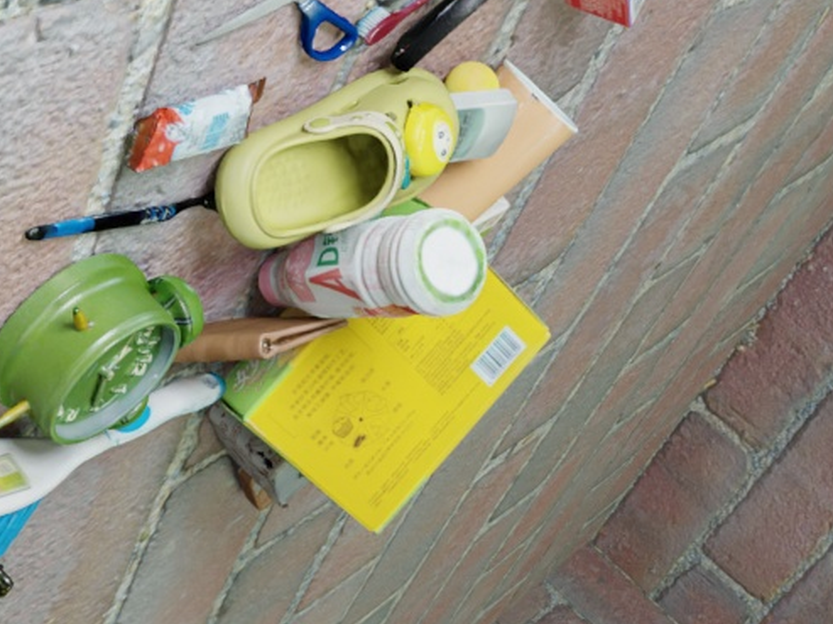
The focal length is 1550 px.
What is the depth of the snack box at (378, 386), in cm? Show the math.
Edge pixels: (226, 453), (549, 331)
True size ~ 26.1 cm
Apparent size = sqrt((549 - 226)**2 + (453 - 331)**2) = 345 px
Distance from the camera = focal length * true size / apparent size = 1550 * 26.1 / 345 = 117.3 cm
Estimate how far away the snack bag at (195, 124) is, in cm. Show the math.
Edge pixels: (128, 167), (264, 80)
True size ~ 9.2 cm
Apparent size = sqrt((264 - 128)**2 + (167 - 80)**2) = 161 px
Distance from the camera = focal length * true size / apparent size = 1550 * 9.2 / 161 = 88.6 cm
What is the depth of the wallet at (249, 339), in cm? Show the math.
Edge pixels: (175, 362), (342, 323)
True size ~ 11.8 cm
Apparent size = sqrt((342 - 175)**2 + (362 - 323)**2) = 171 px
Distance from the camera = focal length * true size / apparent size = 1550 * 11.8 / 171 = 107.0 cm
